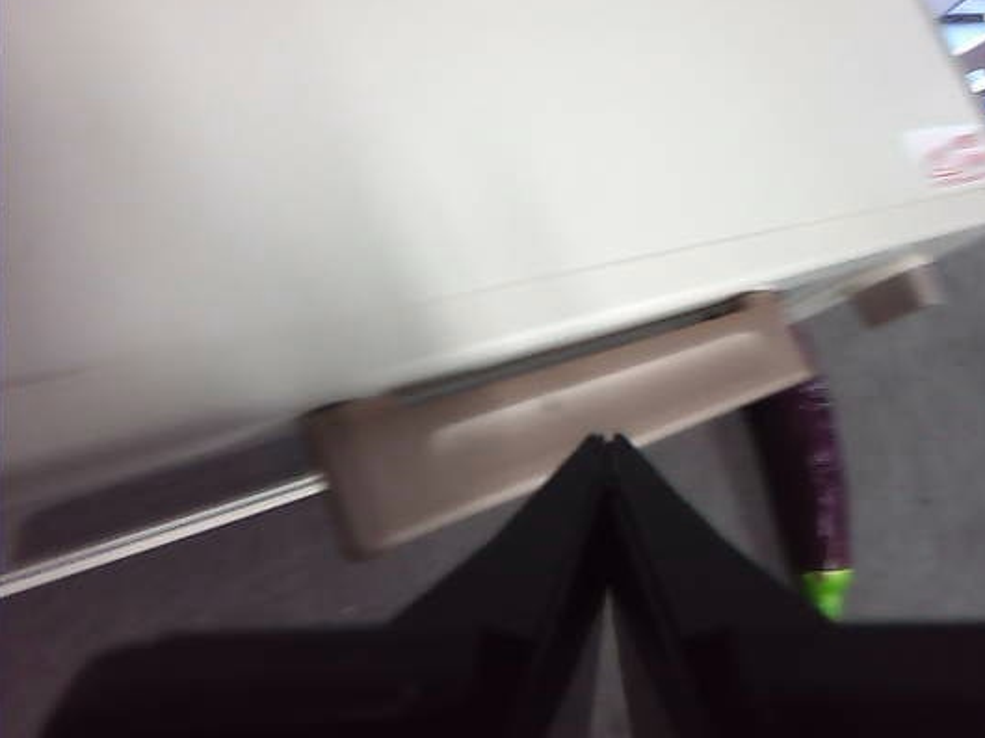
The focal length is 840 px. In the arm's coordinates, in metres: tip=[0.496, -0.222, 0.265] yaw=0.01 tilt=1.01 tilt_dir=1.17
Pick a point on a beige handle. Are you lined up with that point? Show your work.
Beige handle: at (552, 424)
Spot straight below the gripper: (509, 545)
Gap right in the image ≈ 0.014 m
Gap up in the image ≈ 0.030 m
Image right, in the arm's axes = (cos(yaw), sin(yaw)) = (cos(0.01), sin(0.01)) = (1.000, 0.010)
Image up, in the arm's axes = (-sin(yaw), cos(yaw)) = (-0.010, 1.000)
Move = gap right * image right + gap up * image up = 0.014 * (1.000, 0.010) + 0.030 * (-0.010, 1.000) = (0.014, 0.030) m
New position = tip + move = (0.496, -0.222) + (0.014, 0.030) = (0.510, -0.192) m
Length of the move = sqrt(0.014^2 + 0.030^2) = 0.033 m
Lined up (within 0.02 m)? 0.033 >= 0.02, so no
